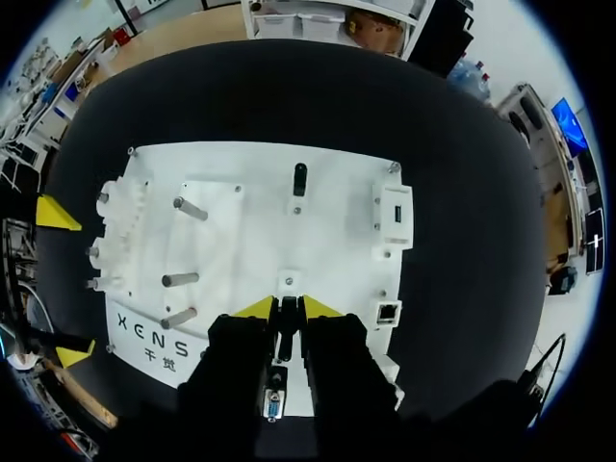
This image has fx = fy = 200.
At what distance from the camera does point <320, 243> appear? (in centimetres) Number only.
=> 15.2
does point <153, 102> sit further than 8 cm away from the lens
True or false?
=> True
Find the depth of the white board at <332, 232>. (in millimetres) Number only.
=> 153
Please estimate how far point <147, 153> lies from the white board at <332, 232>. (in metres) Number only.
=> 0.206
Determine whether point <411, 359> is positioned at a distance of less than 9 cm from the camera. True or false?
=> False
